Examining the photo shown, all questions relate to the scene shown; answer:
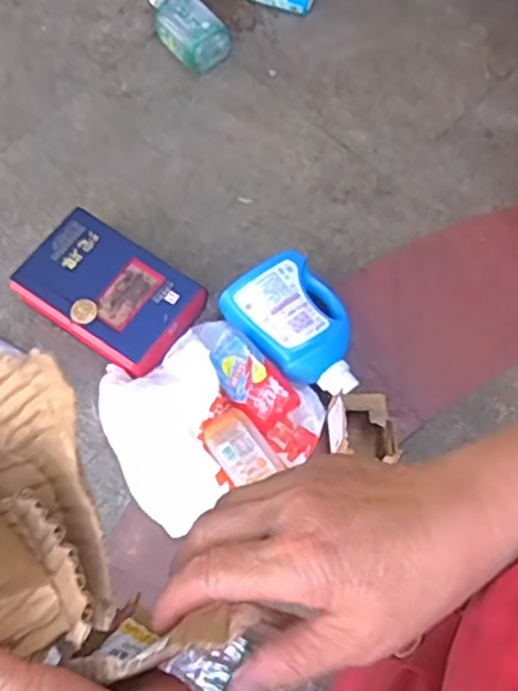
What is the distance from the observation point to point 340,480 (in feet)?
0.984

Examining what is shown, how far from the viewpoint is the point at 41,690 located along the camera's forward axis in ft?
0.894

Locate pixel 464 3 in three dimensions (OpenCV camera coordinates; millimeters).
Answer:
(452, -751, 1678)

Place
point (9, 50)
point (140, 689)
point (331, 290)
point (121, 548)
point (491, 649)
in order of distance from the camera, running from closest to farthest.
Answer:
point (491, 649) < point (140, 689) < point (121, 548) < point (331, 290) < point (9, 50)

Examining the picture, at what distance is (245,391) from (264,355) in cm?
7.6

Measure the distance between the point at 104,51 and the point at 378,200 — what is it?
0.670 m

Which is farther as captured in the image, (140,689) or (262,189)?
(262,189)

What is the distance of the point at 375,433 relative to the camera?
1.211 metres

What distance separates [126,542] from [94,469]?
0.453 feet

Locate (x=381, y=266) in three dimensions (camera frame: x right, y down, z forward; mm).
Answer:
(233, -148, 1422)

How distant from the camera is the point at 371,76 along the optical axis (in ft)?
5.118

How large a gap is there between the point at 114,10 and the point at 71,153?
1.218ft

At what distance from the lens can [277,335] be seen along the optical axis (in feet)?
4.176

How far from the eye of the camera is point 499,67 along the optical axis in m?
1.631

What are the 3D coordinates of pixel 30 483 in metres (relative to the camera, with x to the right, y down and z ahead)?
(-0.104, 0.063, 0.324)

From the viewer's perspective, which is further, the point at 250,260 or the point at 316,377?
the point at 250,260

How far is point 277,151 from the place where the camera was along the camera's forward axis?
151.5cm

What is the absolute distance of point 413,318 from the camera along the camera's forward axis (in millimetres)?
1401

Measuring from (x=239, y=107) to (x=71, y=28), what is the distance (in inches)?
16.20

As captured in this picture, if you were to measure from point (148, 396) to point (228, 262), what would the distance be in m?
0.322

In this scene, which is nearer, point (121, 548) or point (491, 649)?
point (491, 649)

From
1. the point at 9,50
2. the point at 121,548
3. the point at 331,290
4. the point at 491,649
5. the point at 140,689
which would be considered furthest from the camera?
the point at 9,50

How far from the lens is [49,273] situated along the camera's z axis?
1.267m
